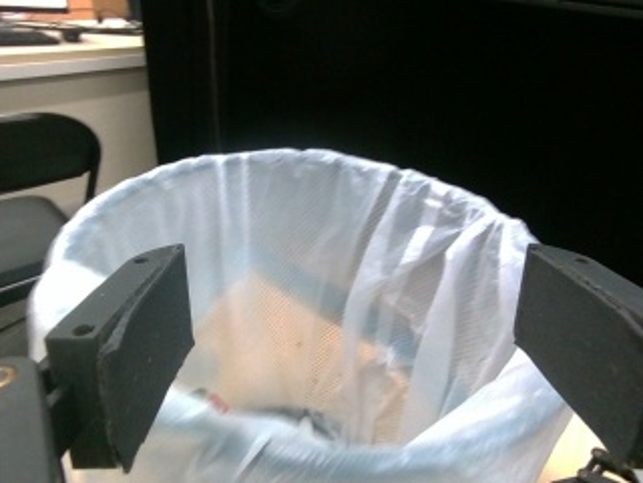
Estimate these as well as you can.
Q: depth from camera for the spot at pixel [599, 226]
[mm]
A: around 1040 mm
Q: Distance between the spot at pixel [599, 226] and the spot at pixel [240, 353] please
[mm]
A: around 1003 mm
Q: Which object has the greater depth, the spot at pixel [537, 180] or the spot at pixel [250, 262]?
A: the spot at pixel [537, 180]
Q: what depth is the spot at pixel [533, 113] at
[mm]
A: around 1031 mm
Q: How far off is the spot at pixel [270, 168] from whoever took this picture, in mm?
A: around 300 mm
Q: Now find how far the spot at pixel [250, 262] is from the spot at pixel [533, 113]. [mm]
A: around 949 mm
